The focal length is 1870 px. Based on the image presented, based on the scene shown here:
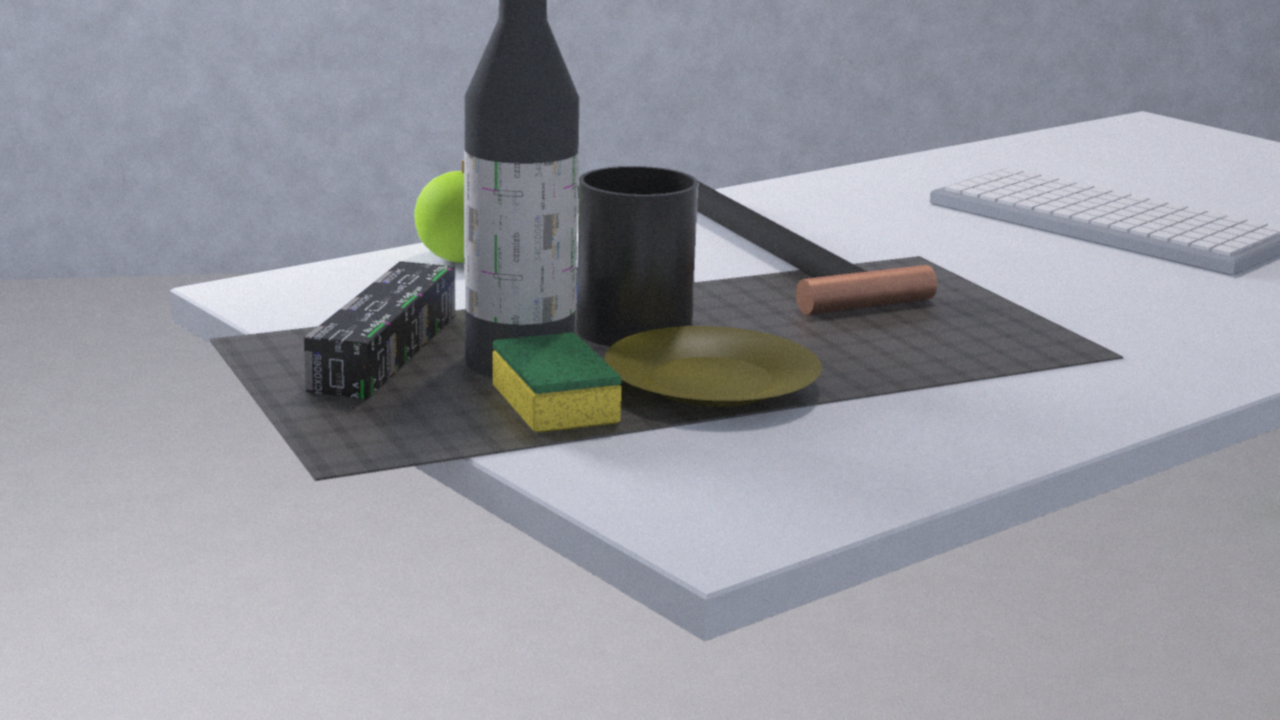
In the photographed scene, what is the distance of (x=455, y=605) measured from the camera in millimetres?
2714

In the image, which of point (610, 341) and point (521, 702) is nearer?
point (610, 341)

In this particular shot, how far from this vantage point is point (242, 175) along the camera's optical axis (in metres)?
4.100

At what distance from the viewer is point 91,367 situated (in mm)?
3586

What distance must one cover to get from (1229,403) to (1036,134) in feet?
2.637

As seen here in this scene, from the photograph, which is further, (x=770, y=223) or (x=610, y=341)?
(x=770, y=223)

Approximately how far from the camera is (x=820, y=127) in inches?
170.31

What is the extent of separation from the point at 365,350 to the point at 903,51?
326.4cm

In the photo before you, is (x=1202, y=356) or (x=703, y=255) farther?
(x=703, y=255)

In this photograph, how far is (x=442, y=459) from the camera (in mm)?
1135

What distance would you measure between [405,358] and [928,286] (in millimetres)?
418

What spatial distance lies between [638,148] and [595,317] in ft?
9.700

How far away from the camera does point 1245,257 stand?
1559 mm

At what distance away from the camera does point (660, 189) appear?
1.373m

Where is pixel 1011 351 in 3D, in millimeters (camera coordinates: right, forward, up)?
(268, 1352, 6)

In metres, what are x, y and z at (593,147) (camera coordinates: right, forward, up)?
(-0.105, 4.235, 0.480)

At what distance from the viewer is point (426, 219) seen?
4.886ft

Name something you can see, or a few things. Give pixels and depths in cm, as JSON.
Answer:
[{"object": "keyboard", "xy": [1115, 219], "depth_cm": 164.3}, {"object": "mug", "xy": [635, 251], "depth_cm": 130.7}]
